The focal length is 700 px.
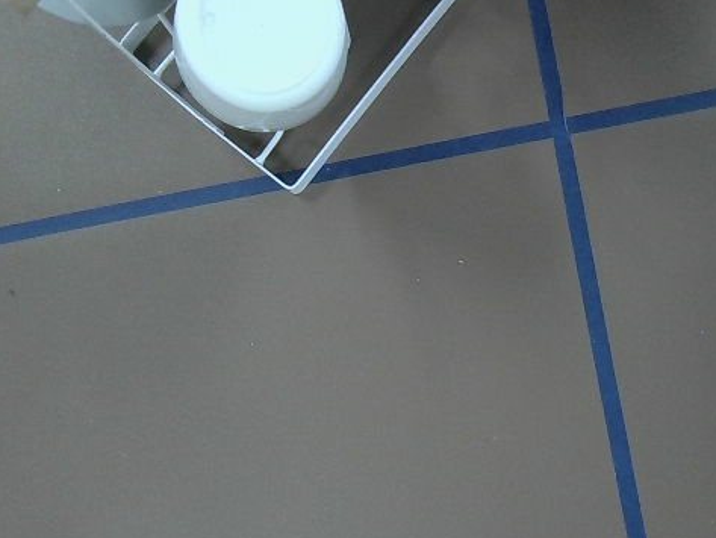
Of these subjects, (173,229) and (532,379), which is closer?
(532,379)

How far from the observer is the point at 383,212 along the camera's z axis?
40.5 centimetres

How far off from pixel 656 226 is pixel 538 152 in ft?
0.255

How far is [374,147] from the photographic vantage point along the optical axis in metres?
0.409

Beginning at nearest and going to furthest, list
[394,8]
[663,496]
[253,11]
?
[253,11] → [663,496] → [394,8]

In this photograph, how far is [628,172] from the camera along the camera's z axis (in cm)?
38.8

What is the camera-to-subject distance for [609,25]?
395mm

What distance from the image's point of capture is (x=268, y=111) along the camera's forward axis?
26.1cm

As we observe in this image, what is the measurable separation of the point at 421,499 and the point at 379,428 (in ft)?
0.153

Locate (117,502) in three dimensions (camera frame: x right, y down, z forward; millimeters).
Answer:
(-140, 136, 413)

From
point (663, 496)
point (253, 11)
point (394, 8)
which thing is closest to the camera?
point (253, 11)

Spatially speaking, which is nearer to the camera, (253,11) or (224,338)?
(253,11)

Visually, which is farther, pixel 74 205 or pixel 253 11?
pixel 74 205

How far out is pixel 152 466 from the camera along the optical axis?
16.23 inches

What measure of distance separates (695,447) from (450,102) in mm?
237

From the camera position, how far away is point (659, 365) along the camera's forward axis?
1.237 feet

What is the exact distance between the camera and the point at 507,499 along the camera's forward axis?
383 mm

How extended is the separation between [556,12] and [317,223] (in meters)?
0.181

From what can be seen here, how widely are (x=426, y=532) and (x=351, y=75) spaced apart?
0.865 ft

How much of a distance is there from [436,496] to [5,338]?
27.0cm

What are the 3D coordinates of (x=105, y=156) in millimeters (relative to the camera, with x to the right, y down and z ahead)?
(-148, -65, 430)

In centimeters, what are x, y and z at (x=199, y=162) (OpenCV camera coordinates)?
(-9.2, -6.1, 42.2)

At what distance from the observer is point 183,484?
409 mm
